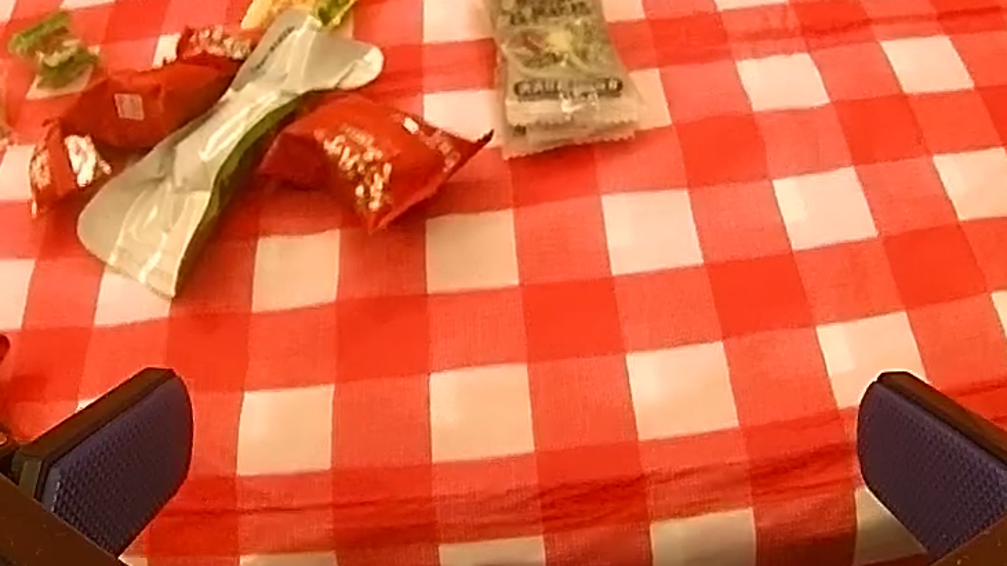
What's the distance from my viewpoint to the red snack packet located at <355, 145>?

About 31.1 centimetres.

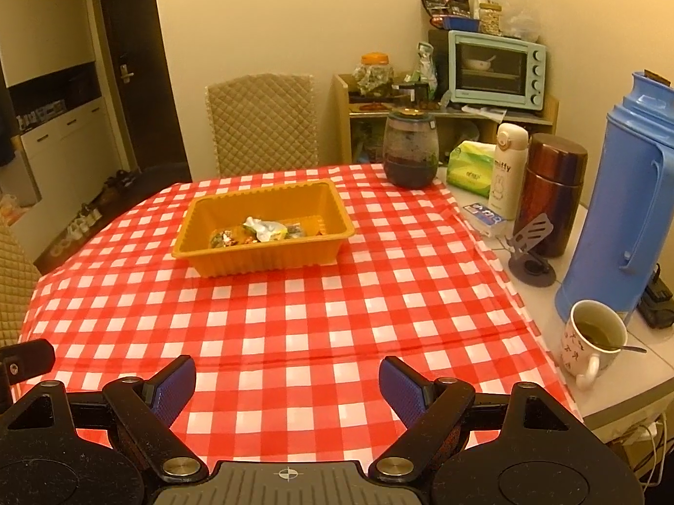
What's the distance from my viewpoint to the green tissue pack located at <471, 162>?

About 72.0 centimetres.

